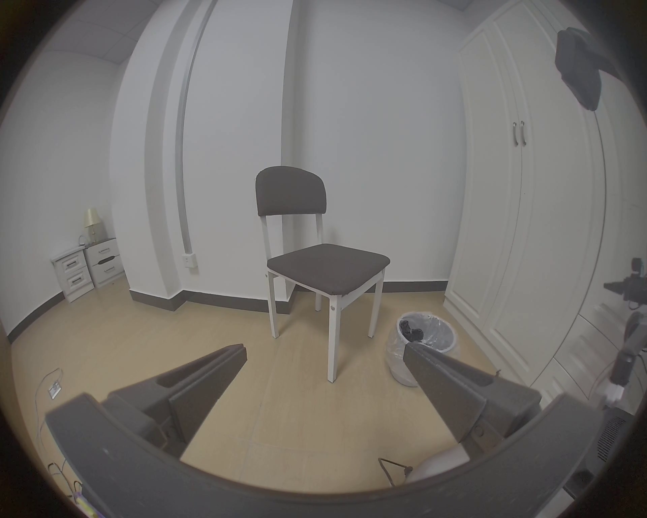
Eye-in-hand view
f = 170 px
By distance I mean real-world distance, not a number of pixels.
the spot at (278, 344) ↔ the spot at (380, 309) distance ... 66.8 cm.
the spot at (173, 227) ↔ the spot at (394, 311) distance ... 149.9 cm.
the spot at (316, 138) ↔ the spot at (268, 327) distance ... 115.8 cm.
distance from camera to the spot at (380, 309) ... 108.4 cm.
